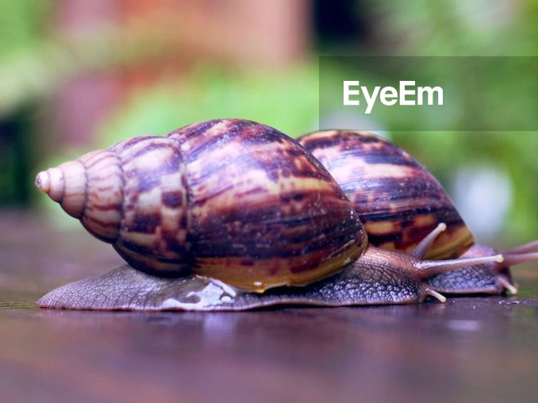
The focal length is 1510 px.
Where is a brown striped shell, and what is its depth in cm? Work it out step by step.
Pixel: (213, 205)
Endpoints: (36, 178), (363, 232)
Size in the image = √((363 − 36)² + (232 − 178)²) = 331 px
Real size ≈ 7.2 cm
Distance from the camera = focal length × real size / size in the image = 1510 × 7.2 / 331 = 32.8 cm
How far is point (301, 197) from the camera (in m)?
0.33
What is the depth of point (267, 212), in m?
0.33
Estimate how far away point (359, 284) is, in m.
0.34
